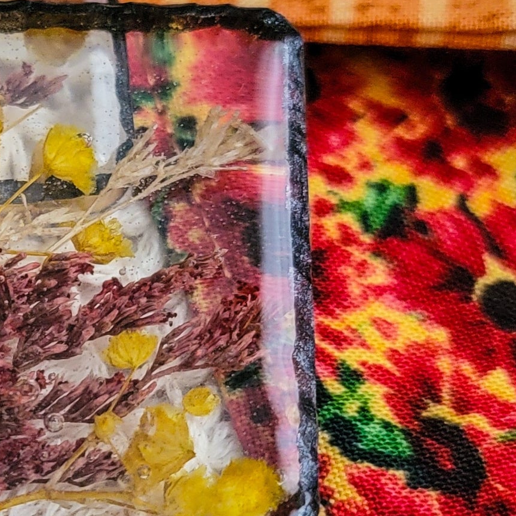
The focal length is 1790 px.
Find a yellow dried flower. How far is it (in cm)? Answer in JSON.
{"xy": [225, 495], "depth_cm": 16.3}
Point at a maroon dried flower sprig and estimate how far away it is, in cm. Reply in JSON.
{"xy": [3, 316], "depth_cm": 17.0}
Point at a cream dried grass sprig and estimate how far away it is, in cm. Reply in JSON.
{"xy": [109, 202], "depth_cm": 17.9}
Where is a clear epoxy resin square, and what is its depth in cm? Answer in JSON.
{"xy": [14, 286], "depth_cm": 17.2}
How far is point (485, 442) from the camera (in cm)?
17.7
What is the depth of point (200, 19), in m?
0.18
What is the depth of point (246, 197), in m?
0.18
